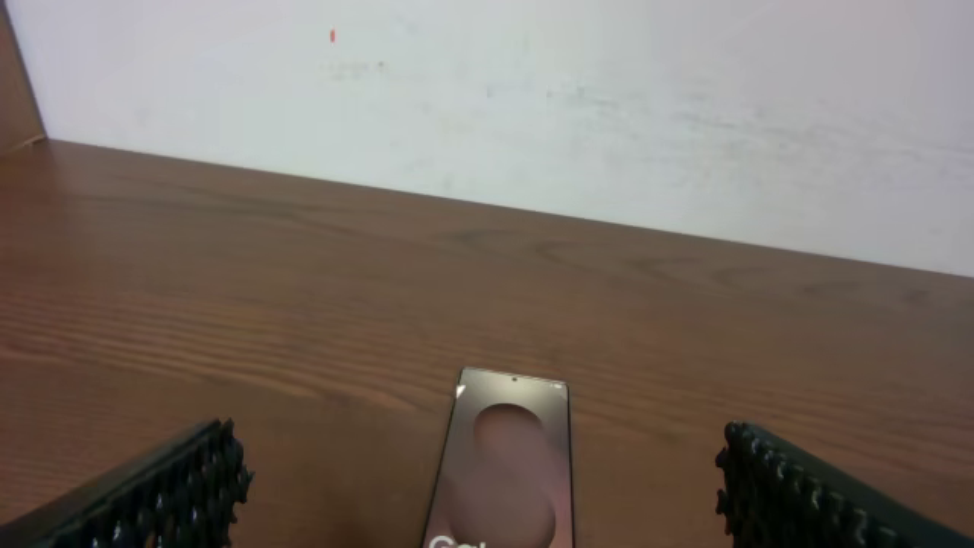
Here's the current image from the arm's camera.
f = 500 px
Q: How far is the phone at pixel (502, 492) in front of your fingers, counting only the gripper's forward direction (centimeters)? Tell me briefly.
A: Still 12.1 cm.
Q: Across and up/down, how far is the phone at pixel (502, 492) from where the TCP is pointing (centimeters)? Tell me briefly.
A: I'd say 0.7 cm to the right and 15.6 cm down.
